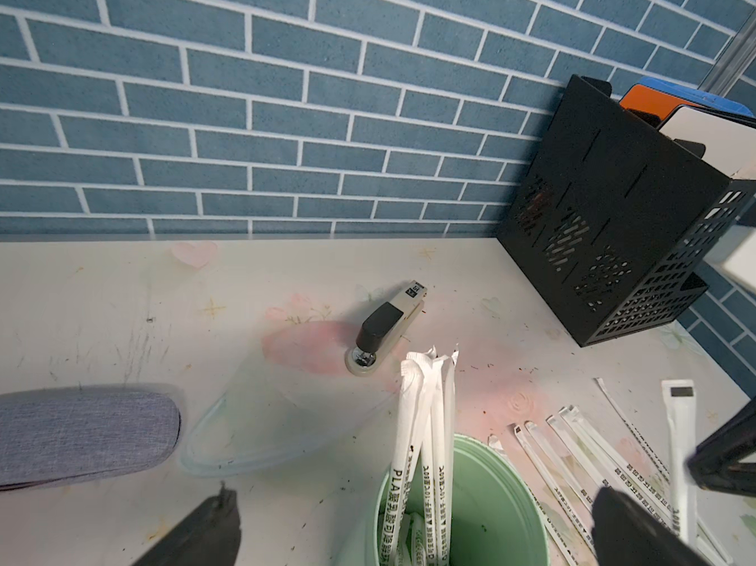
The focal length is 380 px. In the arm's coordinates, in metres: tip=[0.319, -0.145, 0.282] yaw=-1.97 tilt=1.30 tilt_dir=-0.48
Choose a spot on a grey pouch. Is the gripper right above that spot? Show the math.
Grey pouch: at (49, 437)
Going straight down, the gripper lands: below the picture
Error right in the picture ≈ -0.211 m
Error up in the picture ≈ 0.099 m
Picture right, in the arm's axes = (cos(yaw), sin(yaw)) = (cos(-1.97), sin(-1.97)) = (-0.389, -0.921)
Picture up, in the arm's axes = (-sin(yaw), cos(yaw)) = (0.921, -0.389)
Move = error right × picture right + error up × picture up = -0.211 × (-0.389, -0.921) + 0.099 × (0.921, -0.389) = (0.173, 0.156) m
New position = tip + move = (0.319, -0.145) + (0.173, 0.156) = (0.492, 0.011) m
Distance to move = √(0.173² + 0.156²) = 0.233 m
Lined up (within 0.02 m)? 0.233 ≥ 0.02, so no
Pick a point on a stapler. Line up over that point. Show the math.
Stapler: at (386, 323)
Going straight down, the gripper lands: below the picture
Error right in the picture ≈ 0.033 m
Error up in the picture ≈ 0.247 m
Picture right, in the arm's axes = (cos(yaw), sin(yaw)) = (cos(-1.97), sin(-1.97)) = (-0.389, -0.921)
Picture up, in the arm's axes = (-sin(yaw), cos(yaw)) = (0.921, -0.389)
Move = error right × picture right + error up × picture up = 0.033 × (-0.389, -0.921) + 0.247 × (0.921, -0.389) = (0.215, -0.126) m
New position = tip + move = (0.319, -0.145) + (0.215, -0.126) = (0.534, -0.271) m
Distance to move = √(0.215² + (-0.126)²) = 0.249 m
Lined up already (within 0.02 m)? 0.249 ≥ 0.02, so no
